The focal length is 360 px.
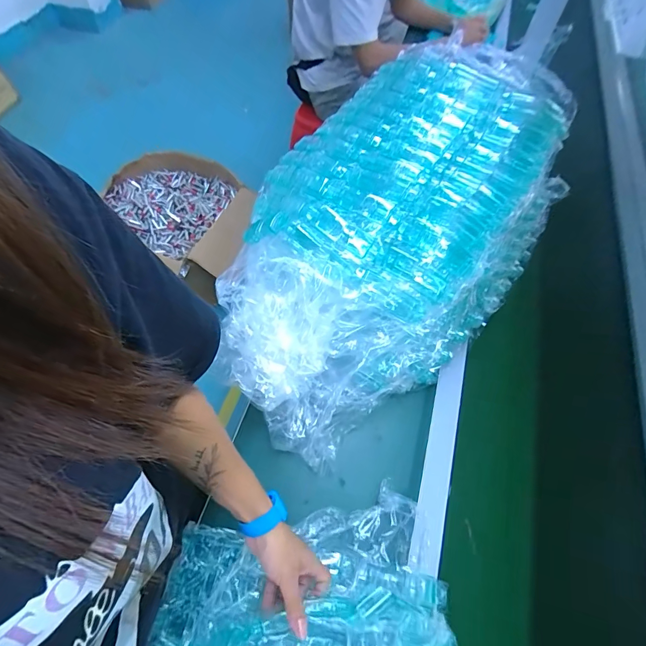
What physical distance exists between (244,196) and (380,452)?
4.332 ft

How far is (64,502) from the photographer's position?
16.0 centimetres

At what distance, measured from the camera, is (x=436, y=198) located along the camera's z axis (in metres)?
0.520

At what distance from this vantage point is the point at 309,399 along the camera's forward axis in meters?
0.551

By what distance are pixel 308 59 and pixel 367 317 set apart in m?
1.285

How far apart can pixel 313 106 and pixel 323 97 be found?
90 mm

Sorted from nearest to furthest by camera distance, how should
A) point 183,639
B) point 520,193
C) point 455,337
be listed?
point 183,639 < point 520,193 < point 455,337

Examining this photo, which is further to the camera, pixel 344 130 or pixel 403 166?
pixel 344 130

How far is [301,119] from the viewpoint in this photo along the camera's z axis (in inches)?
64.48

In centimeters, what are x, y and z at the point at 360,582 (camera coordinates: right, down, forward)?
(5.0, 34.4, 48.1)

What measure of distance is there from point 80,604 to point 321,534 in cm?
37.1

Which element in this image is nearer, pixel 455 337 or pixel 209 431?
pixel 209 431

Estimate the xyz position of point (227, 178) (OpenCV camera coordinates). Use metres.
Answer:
(-0.431, -0.654, 1.639)

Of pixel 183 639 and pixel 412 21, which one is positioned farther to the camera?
pixel 412 21

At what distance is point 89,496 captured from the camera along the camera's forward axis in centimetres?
16.8

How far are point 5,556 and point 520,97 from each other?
2.775 ft

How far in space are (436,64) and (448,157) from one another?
11.86 inches

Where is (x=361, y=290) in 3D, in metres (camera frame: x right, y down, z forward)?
(0.055, -0.046, 0.509)

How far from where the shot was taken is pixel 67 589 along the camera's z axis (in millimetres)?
162

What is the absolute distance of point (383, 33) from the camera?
5.415 feet

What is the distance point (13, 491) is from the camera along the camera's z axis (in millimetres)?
148

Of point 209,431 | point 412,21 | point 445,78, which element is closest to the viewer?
point 209,431

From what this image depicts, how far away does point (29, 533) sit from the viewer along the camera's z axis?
0.149m
